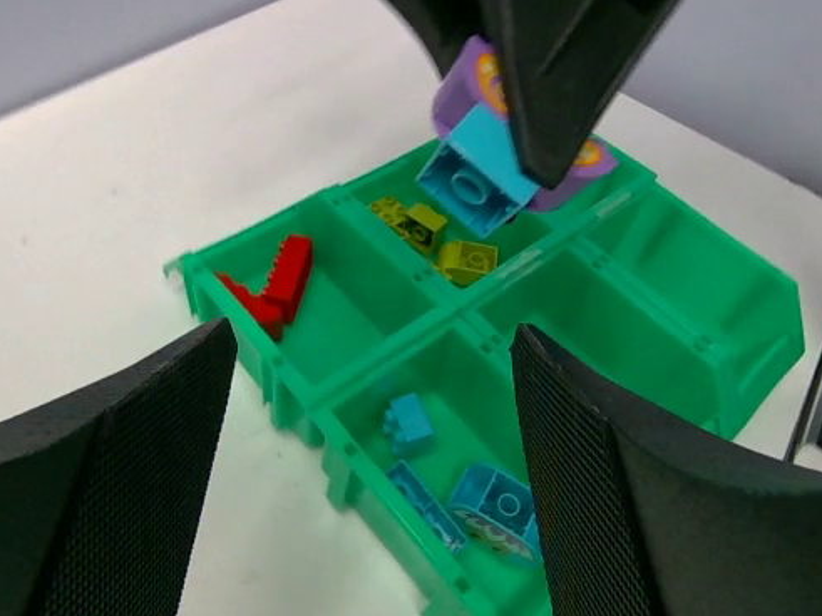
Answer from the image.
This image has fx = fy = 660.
Question: With image x growing to the right, if the target is the red lego @ (292, 266) and the gripper is at the blue lego @ (474, 178), is the error (target x minus gripper x) positive or negative?
Answer: Negative

Question: If the blue lego @ (474, 178) stays put and the red lego @ (292, 266) is nudged so they separate, which way is the red lego @ (292, 266) nudged, right or left, as the camera sees it?
Answer: Left

